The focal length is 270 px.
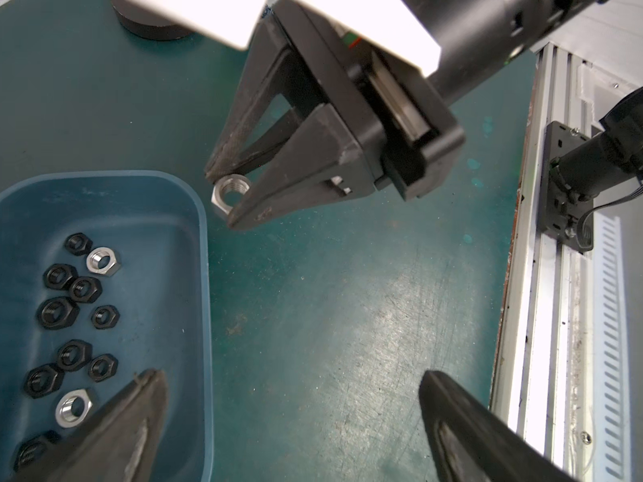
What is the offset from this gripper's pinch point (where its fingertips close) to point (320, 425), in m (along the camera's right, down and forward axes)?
(0.008, 0.105, 0.147)

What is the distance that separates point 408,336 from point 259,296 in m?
0.157

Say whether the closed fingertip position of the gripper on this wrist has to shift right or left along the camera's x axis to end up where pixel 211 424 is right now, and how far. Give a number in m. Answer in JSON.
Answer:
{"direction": "left", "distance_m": 0.061}

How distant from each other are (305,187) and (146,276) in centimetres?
20.0

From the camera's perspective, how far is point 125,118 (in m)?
0.282

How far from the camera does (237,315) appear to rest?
0.827ft

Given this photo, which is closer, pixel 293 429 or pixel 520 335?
pixel 293 429

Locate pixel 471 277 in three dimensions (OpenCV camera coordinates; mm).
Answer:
(171, 39, 334)

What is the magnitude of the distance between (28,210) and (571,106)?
739 mm

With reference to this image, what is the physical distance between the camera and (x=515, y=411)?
0.967 ft

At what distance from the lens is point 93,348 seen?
21.1 centimetres

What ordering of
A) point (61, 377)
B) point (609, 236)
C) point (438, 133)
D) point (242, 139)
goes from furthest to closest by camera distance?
point (609, 236)
point (61, 377)
point (242, 139)
point (438, 133)

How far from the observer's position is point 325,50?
0.101 meters

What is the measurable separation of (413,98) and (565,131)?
1.661 ft

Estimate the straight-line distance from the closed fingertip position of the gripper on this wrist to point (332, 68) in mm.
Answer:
110

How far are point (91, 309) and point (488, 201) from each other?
1.523 feet

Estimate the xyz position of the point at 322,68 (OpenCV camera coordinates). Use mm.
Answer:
(0, -61, 101)

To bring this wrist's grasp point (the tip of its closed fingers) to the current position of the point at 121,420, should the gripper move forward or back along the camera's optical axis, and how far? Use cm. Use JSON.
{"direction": "back", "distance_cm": 2.8}

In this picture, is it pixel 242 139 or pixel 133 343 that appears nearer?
pixel 242 139

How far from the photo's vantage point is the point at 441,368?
11.39 inches

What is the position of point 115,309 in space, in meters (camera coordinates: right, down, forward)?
(-0.181, 0.056, 0.219)

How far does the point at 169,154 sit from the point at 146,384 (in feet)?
0.878

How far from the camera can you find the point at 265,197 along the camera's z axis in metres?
0.121

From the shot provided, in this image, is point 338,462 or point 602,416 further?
point 602,416

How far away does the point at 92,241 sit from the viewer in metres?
0.235

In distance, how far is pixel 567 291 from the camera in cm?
36.0

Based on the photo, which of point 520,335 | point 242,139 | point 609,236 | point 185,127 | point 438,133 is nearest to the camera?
point 438,133
